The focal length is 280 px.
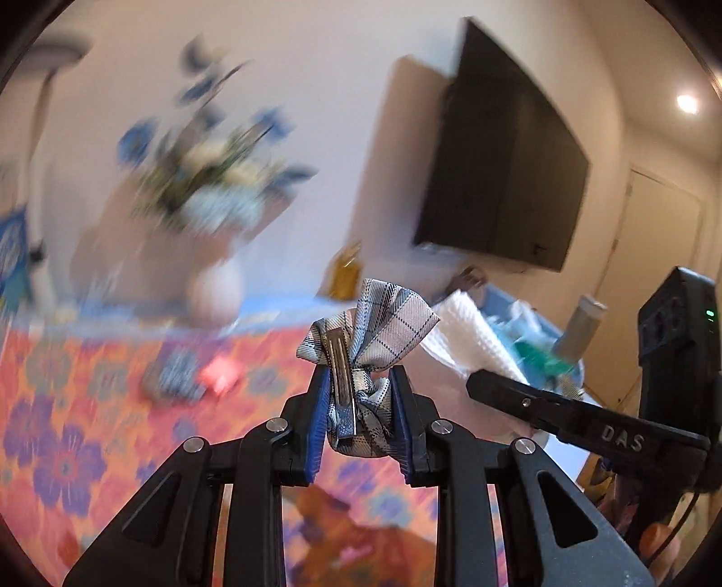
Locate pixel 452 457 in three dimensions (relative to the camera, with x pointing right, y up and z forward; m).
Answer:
(0.026, -0.043, 0.065)

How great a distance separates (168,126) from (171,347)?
1.121 feet

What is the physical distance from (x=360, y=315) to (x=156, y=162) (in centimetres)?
42.2

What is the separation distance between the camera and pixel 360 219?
0.558 m

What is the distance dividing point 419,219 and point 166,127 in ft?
1.606

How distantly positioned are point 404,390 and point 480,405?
77mm

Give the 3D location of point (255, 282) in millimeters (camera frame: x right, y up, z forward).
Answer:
(-198, 36, 512)

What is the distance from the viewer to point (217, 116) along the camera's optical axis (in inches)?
12.76

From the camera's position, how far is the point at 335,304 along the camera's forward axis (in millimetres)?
590

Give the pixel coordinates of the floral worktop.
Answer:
(68, 407)

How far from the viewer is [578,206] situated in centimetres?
90.0

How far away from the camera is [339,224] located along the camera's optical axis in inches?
21.30

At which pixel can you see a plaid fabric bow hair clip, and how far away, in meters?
(361, 361), 0.122 meters

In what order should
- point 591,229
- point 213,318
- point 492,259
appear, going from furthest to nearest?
1. point 591,229
2. point 492,259
3. point 213,318

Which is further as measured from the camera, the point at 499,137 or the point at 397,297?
the point at 499,137

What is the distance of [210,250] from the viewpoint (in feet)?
1.119

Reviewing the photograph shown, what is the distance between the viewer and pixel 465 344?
15.3cm

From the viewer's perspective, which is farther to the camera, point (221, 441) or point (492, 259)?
point (492, 259)

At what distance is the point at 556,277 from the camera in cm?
129.0
